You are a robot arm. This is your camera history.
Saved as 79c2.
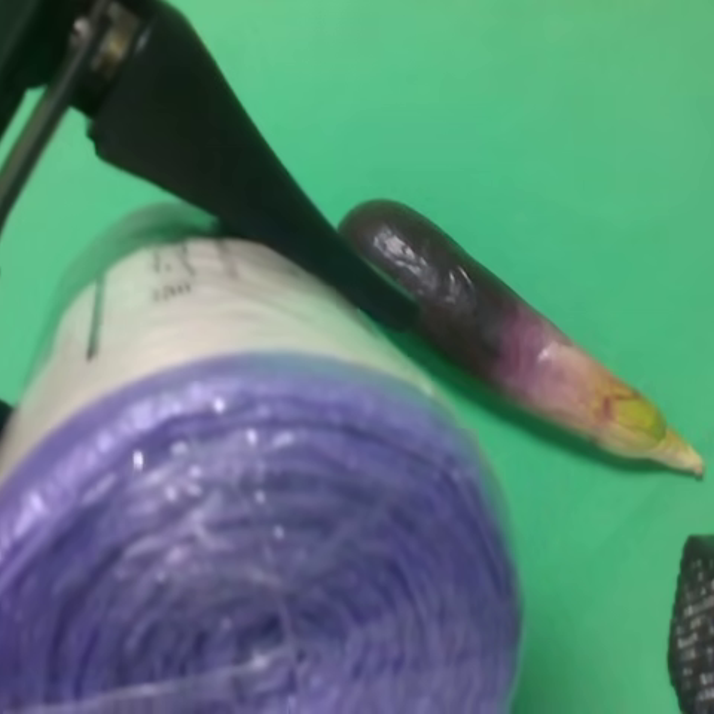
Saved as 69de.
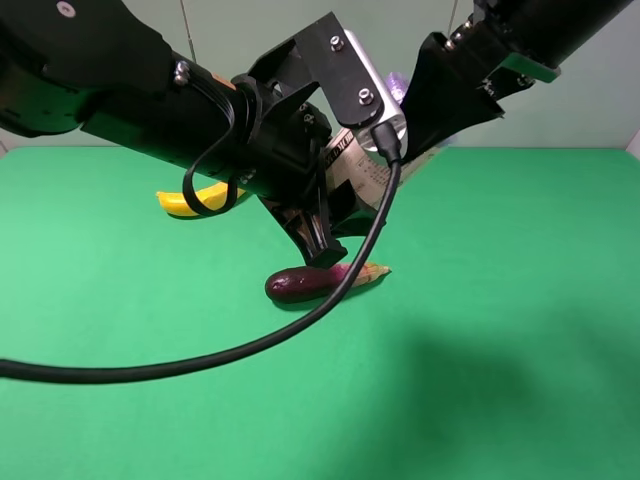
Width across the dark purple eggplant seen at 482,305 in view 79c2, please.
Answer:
3.4 centimeters.
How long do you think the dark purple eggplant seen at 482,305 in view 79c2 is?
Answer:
15.9 centimeters.
